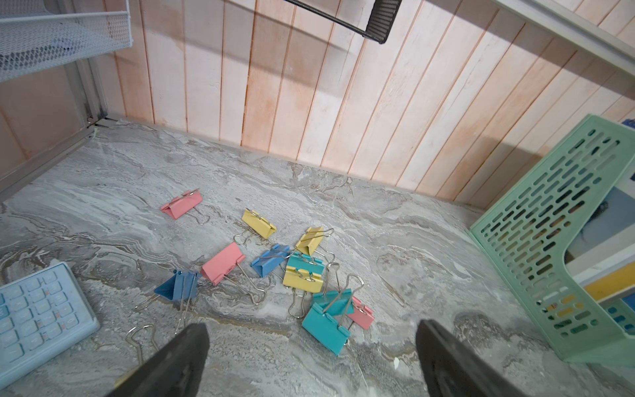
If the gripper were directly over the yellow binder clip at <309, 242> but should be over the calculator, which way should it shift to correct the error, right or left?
left

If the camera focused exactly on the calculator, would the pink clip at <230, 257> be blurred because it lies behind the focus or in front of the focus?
behind the focus

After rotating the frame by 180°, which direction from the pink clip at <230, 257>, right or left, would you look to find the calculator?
right

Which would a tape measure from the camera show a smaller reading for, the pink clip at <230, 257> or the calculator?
the calculator

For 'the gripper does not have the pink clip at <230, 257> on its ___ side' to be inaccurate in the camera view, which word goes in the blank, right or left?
left

